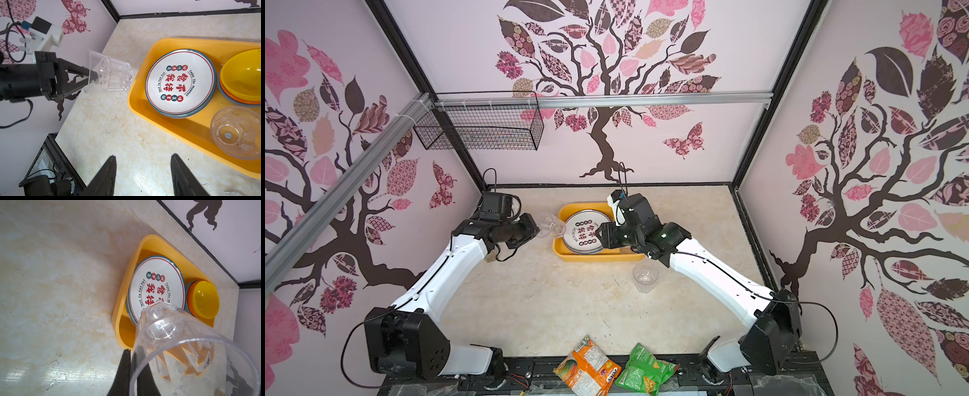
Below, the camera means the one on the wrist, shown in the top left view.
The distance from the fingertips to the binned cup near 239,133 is 28.2cm.
